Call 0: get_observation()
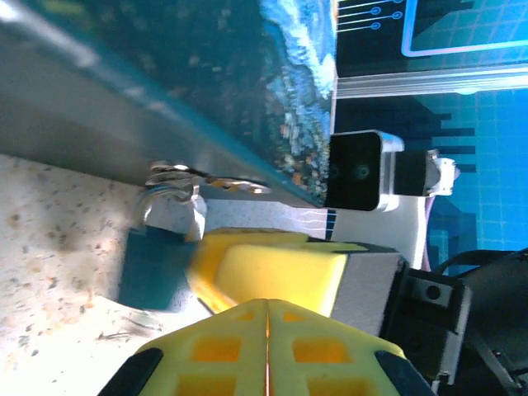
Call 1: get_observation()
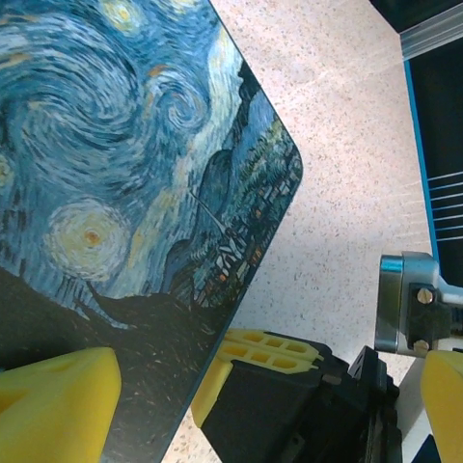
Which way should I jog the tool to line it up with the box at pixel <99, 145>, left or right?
Left.
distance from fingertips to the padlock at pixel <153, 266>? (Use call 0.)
81 millimeters.
